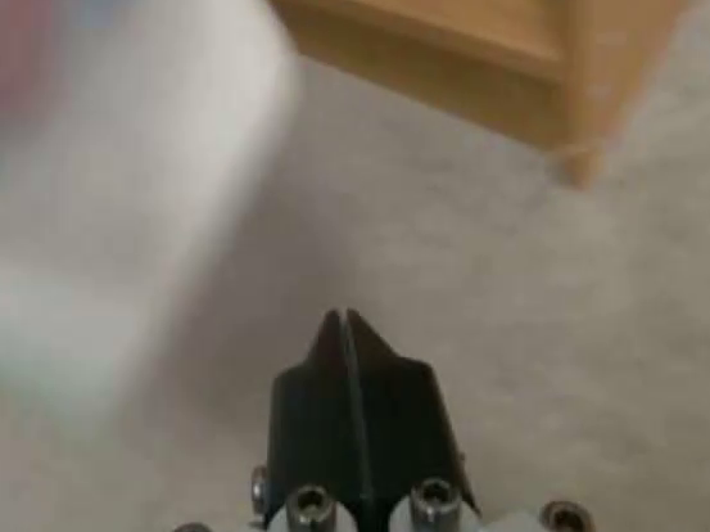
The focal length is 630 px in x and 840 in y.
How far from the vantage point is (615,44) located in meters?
0.43

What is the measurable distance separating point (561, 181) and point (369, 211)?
0.14 meters

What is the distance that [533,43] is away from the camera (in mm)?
409

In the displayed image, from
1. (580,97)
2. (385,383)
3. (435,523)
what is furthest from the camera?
(580,97)

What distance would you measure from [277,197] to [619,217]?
0.24m

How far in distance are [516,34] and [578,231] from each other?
0.344ft

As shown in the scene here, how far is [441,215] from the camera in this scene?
45.5 centimetres

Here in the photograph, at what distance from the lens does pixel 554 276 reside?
1.353 ft

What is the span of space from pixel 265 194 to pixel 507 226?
0.616 ft

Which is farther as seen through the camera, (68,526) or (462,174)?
(462,174)

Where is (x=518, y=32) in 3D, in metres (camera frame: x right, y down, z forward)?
(0.104, -0.113, 0.416)

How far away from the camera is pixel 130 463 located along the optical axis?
38.7cm

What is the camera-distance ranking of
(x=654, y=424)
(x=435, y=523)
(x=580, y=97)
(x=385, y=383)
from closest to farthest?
(x=435, y=523) < (x=385, y=383) < (x=654, y=424) < (x=580, y=97)

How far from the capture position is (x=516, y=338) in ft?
1.30

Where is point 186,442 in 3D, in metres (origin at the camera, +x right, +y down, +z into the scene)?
(-0.108, 0.085, 0.388)

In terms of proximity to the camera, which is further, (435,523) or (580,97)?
(580,97)

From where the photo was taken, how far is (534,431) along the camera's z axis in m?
0.36

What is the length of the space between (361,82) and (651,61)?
218mm

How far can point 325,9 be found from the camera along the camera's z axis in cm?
52.1

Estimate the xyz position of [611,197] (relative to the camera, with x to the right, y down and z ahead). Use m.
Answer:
(0.169, -0.034, 0.429)

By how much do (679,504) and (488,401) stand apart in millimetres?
105

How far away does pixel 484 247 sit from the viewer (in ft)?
1.43
